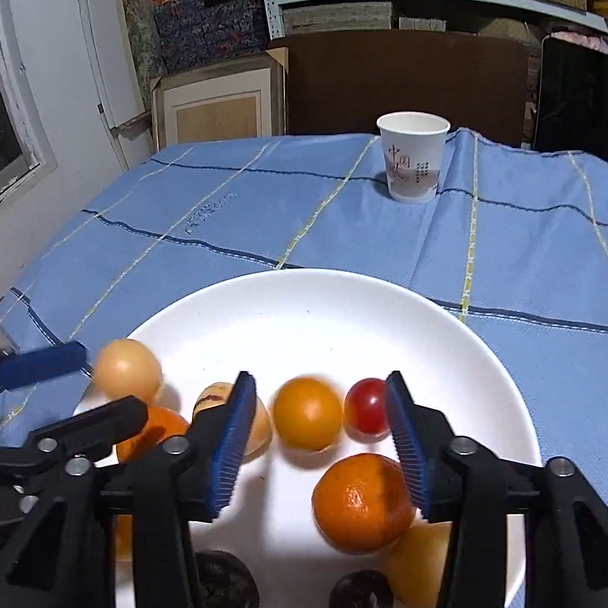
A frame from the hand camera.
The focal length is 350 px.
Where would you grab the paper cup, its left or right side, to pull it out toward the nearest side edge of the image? Right
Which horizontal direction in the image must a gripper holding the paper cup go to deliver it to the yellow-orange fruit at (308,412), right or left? Left
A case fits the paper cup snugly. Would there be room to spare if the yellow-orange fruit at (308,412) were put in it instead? Yes
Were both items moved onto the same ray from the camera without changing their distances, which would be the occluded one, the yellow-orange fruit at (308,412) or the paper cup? The paper cup
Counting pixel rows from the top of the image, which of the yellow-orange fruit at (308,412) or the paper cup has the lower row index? The paper cup
